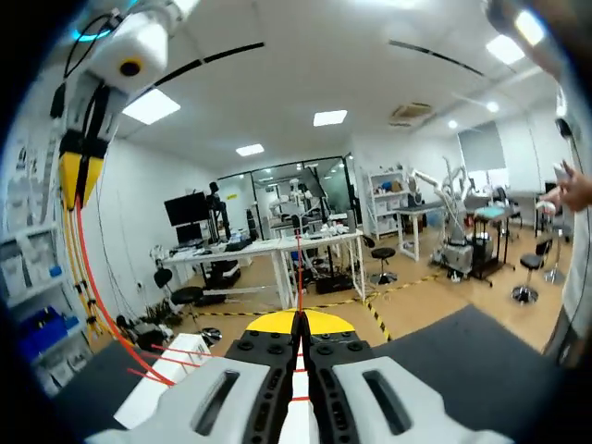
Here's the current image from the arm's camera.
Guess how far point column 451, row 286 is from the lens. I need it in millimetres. From the lens, point column 451, row 286 is about 1592 millimetres away.
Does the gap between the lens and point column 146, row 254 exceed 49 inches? Yes
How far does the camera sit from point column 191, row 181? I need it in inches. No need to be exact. Point column 191, row 181 lies at roughly 163 inches from the camera.
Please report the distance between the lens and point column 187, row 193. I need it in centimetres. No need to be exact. Along the camera's viewing axis, point column 187, row 193 is 386 centimetres out.
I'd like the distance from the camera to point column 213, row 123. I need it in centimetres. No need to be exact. Point column 213, row 123 appears at a camera distance of 264 centimetres.
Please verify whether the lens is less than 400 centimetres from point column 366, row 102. Yes
